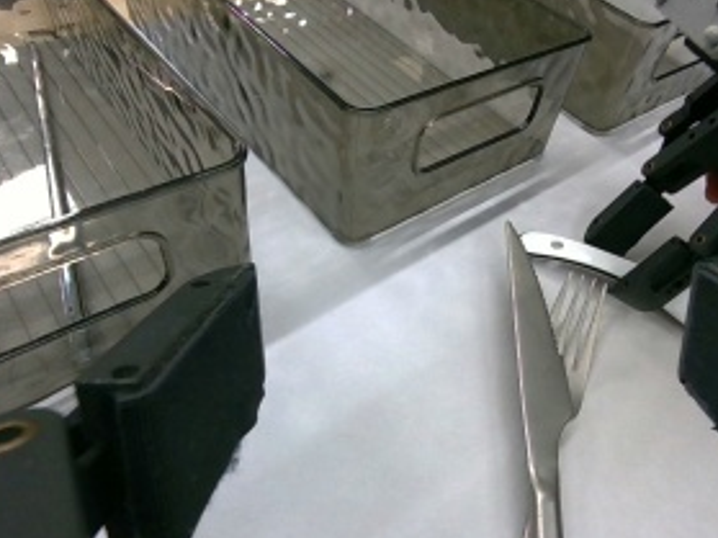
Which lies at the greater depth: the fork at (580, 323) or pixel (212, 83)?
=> Pixel (212, 83), it's more distant.
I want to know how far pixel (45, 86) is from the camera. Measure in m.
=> It's 0.331 m away.
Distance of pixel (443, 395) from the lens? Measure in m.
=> Its depth is about 0.221 m.
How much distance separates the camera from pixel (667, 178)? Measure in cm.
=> Roughly 24.6 cm.
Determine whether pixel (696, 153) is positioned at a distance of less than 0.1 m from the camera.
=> Nope.
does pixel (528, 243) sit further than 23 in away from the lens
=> Nope.
